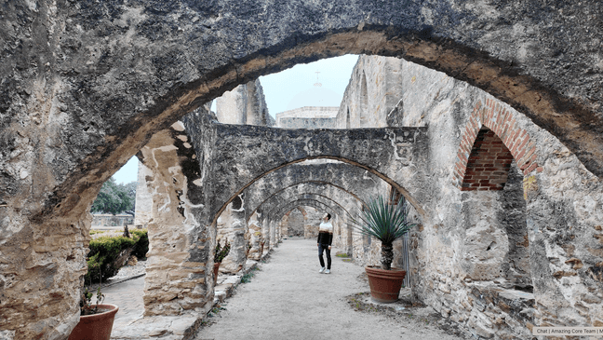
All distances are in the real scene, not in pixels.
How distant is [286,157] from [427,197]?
7.44ft

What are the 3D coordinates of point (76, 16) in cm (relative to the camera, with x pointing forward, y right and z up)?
(185, -113, 77)

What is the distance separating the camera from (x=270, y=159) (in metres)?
5.66

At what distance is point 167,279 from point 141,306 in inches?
34.1

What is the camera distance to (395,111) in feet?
25.5

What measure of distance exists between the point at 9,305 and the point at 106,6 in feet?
4.93

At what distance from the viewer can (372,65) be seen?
924 centimetres

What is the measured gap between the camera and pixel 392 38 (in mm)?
2021

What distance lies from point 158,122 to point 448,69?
166 centimetres

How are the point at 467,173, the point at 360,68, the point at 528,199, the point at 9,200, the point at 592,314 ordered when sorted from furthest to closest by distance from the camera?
the point at 360,68 → the point at 467,173 → the point at 528,199 → the point at 592,314 → the point at 9,200

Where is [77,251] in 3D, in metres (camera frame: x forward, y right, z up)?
(2.18, -1.33, -0.49)

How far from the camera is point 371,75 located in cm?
943

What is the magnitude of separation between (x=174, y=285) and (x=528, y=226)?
4211mm

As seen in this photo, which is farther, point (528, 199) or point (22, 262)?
point (528, 199)

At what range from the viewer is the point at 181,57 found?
188 cm

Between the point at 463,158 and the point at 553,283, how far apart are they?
6.28 ft

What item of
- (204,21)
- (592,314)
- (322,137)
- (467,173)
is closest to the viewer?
(204,21)

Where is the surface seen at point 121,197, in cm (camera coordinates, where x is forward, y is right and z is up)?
(2573, -1262, -196)

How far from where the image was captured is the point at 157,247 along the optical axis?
4961 mm

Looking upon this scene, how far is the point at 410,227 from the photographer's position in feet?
21.2

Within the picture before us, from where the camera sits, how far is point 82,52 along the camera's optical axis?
1.83 metres

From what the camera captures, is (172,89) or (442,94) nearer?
(172,89)

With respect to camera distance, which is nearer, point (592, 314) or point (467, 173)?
point (592, 314)
